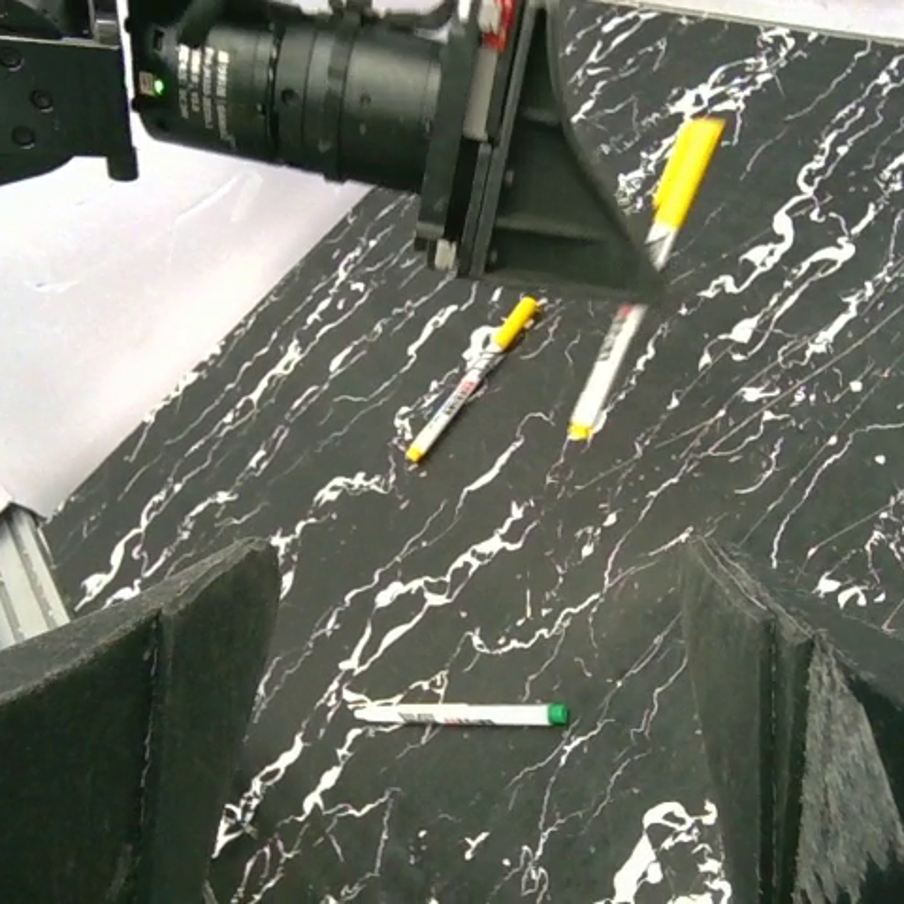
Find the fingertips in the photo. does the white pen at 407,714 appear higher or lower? The white pen at 407,714 is lower in the photo.
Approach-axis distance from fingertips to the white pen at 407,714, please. The remaining forward travel before the fingers are even with the white pen at 407,714 is 9.7 centimeters.
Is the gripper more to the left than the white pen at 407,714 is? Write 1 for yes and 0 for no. 0
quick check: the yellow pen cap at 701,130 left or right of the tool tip Relative to the end effector, the yellow pen cap at 701,130 falls on the right.
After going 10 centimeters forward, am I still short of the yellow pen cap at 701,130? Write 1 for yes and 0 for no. 1
